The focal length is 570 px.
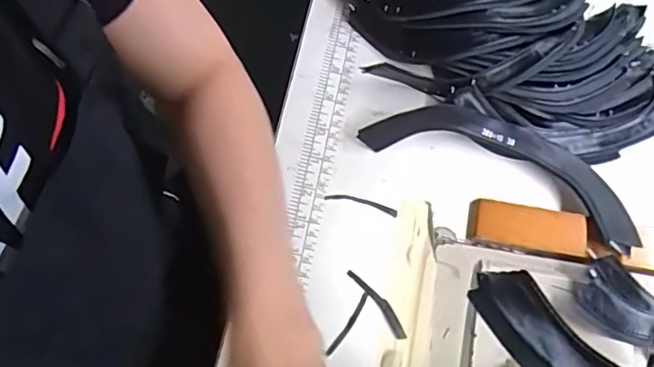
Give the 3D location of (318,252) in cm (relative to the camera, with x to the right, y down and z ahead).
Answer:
(-0.6, 4.9, 40.8)

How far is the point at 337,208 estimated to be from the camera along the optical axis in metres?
0.42

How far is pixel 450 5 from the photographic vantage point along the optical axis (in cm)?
43.3

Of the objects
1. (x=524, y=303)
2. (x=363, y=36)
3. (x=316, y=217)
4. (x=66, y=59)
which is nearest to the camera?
(x=524, y=303)

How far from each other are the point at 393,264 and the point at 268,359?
157 mm

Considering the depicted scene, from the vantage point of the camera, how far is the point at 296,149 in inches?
16.90

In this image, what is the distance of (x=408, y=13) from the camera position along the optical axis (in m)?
0.44

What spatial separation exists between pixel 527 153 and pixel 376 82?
128 millimetres

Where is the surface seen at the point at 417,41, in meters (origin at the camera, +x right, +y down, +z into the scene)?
(0.069, -0.109, 0.438)

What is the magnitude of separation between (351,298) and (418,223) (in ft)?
0.24

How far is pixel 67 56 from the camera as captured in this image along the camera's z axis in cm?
25.0

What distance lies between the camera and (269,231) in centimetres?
30.9

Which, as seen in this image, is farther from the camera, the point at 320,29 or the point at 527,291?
the point at 320,29

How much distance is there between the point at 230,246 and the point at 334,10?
9.92 inches

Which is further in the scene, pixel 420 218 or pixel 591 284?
pixel 420 218

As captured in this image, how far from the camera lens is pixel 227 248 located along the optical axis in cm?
30.0

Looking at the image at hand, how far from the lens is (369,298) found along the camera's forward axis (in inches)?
15.75

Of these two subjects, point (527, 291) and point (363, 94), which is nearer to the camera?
point (527, 291)

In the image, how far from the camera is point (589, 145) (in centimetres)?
43.0

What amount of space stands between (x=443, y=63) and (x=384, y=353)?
21.9 cm

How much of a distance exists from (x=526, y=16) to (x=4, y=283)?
1.247 feet

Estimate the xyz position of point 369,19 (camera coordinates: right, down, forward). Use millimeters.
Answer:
(34, -131, 455)

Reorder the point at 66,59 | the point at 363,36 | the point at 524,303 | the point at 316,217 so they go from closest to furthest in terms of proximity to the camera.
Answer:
the point at 524,303 → the point at 66,59 → the point at 316,217 → the point at 363,36
